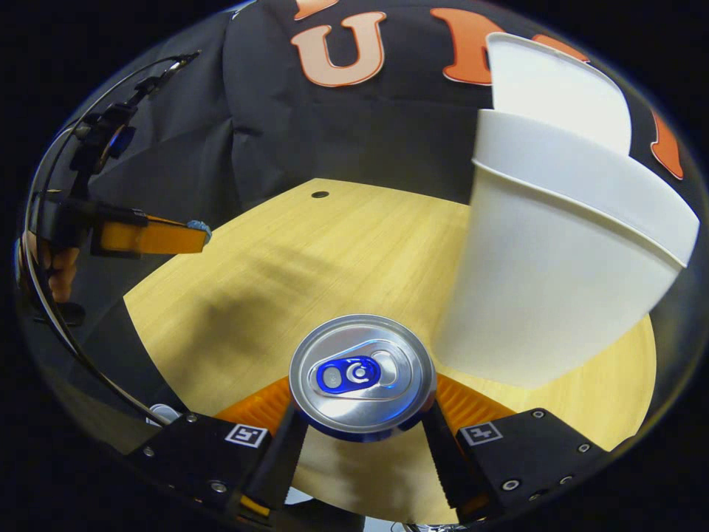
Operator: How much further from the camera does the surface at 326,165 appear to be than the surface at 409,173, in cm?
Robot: 10.5 centimetres
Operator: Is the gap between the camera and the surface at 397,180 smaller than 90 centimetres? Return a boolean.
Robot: true
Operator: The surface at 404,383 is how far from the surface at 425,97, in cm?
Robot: 58.3 centimetres
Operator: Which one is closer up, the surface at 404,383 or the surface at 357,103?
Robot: the surface at 404,383
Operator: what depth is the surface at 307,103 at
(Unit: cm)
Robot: 52.7 centimetres
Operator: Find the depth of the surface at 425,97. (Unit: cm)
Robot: 38.2 centimetres
